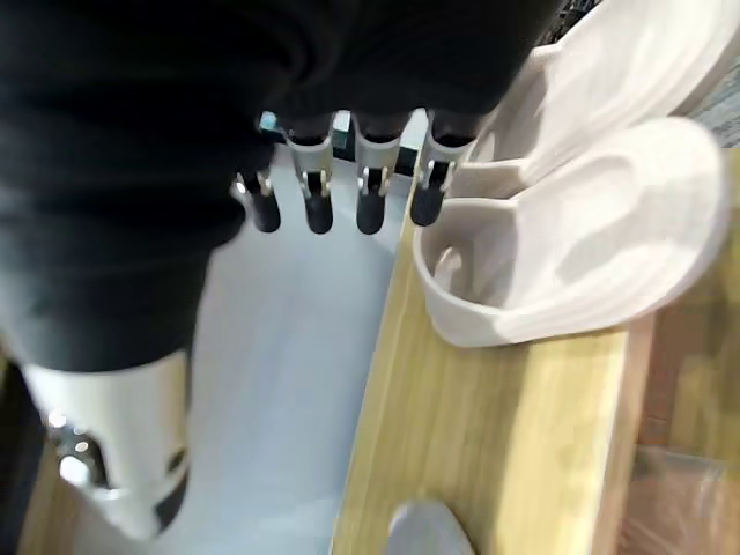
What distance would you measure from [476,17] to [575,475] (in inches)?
7.54

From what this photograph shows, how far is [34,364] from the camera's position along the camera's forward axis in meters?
0.061

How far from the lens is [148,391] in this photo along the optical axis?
0.069 m

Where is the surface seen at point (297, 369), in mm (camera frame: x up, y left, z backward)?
(-101, 75, -496)

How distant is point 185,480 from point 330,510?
0.469 metres

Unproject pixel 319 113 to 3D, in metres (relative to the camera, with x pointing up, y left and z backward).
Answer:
(0.037, 0.007, -0.074)

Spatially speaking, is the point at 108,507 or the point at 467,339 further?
the point at 467,339

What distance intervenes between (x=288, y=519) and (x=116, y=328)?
500 mm

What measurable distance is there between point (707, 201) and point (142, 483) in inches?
8.02

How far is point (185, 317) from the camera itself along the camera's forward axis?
0.068 m

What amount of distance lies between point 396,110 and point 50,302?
0.071 metres

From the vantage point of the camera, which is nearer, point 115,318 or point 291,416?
point 115,318

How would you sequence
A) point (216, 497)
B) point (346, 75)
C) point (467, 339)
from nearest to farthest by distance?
1. point (346, 75)
2. point (467, 339)
3. point (216, 497)

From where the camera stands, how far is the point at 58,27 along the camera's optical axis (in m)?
0.038

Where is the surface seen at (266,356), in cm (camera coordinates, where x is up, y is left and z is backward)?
(-8.2, 11.5, -48.5)

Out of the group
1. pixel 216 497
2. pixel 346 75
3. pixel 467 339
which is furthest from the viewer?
pixel 216 497

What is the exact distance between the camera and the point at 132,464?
0.072 m

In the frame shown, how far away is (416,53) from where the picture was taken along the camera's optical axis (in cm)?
6.1

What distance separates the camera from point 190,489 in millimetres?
445

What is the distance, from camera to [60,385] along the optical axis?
0.207ft

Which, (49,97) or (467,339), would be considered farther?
(467,339)

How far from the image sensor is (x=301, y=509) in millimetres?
477

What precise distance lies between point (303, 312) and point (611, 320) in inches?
15.20
